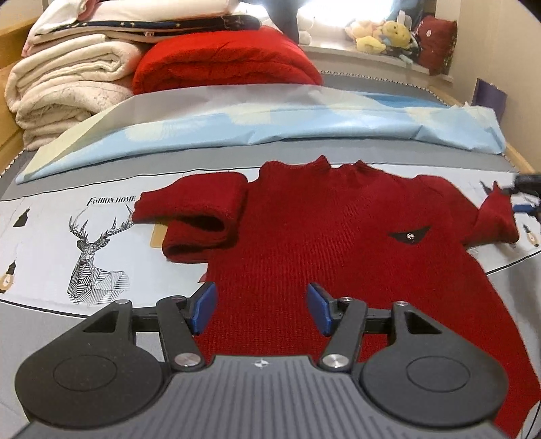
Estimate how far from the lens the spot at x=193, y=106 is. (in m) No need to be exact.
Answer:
About 0.63 metres from the camera.
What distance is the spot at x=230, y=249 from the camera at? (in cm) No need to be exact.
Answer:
That's 35 centimetres.
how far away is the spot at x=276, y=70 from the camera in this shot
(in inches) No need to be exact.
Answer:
23 inches or so.
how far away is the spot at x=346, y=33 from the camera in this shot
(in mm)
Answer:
Looks like 1174 millimetres.
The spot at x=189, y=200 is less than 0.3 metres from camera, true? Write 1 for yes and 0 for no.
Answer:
0
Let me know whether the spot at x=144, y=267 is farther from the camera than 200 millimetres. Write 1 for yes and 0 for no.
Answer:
1
